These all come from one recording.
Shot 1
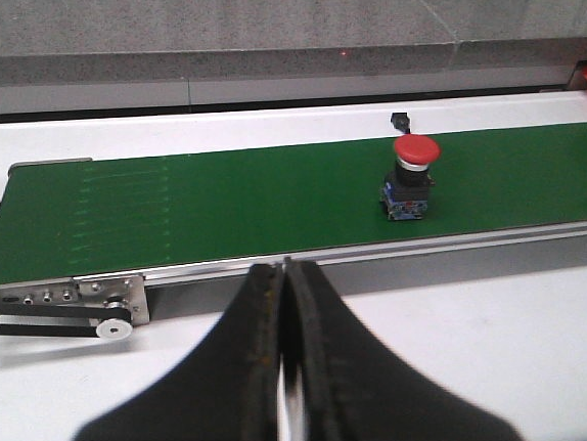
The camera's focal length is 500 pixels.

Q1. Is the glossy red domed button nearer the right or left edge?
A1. right

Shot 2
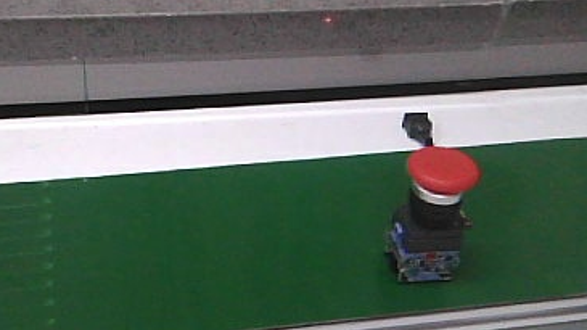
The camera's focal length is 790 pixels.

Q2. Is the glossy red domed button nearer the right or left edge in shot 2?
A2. right

